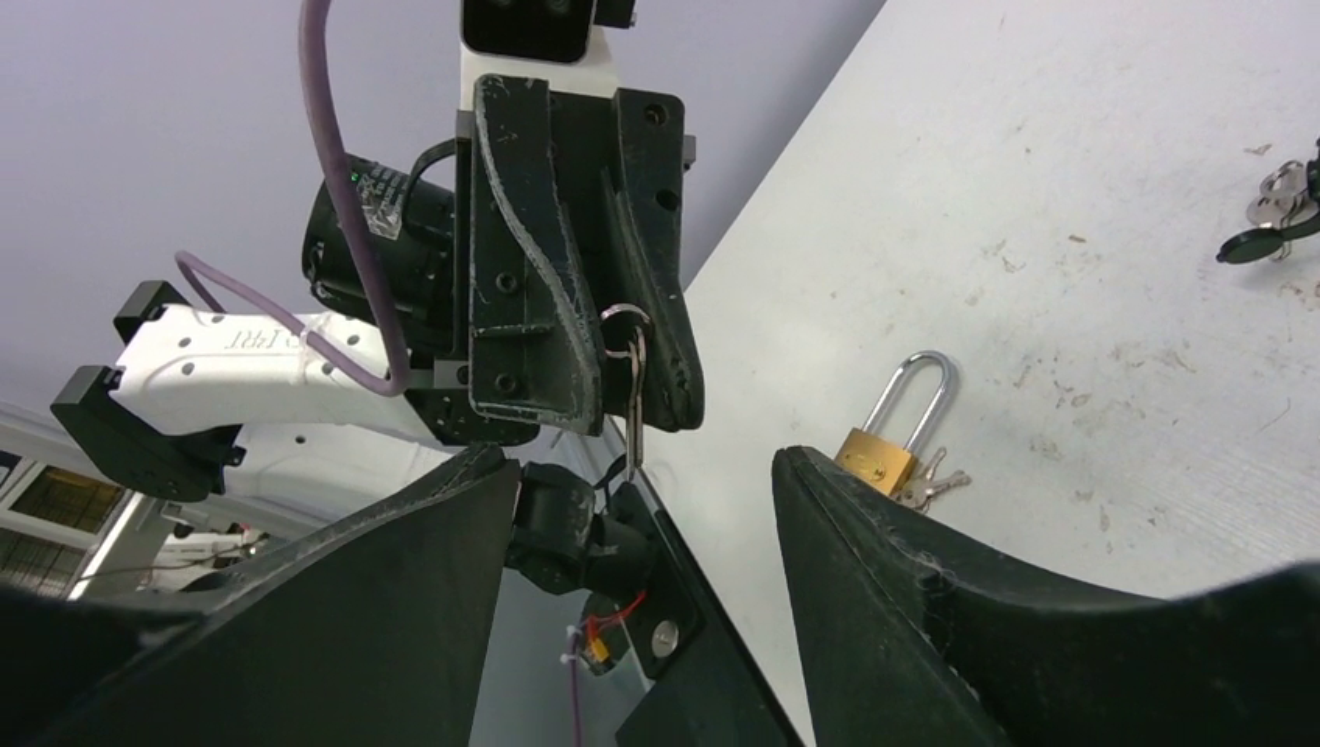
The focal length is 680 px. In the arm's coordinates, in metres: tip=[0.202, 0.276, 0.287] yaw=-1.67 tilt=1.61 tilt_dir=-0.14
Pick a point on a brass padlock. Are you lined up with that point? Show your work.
Brass padlock: pixel (877, 452)
Spot straight below the gripper: (1156, 711)
Gap right in the image ~ -0.086 m
Gap up in the image ~ 0.179 m
Image right, in the arm's axes = (cos(yaw), sin(yaw)) = (cos(-1.67), sin(-1.67)) = (-0.099, -0.995)
Image up, in the arm's axes = (-sin(yaw), cos(yaw)) = (0.995, -0.099)
Move = gap right * image right + gap up * image up = -0.086 * (-0.099, -0.995) + 0.179 * (0.995, -0.099) = (0.187, 0.068) m
Goal = tip + move = (0.202, 0.276) + (0.187, 0.068) = (0.389, 0.344) m
Distance to move = sqrt(0.187**2 + 0.068**2) = 0.199 m
Lined up (within 0.02 m)? 0.199 >= 0.02, so no
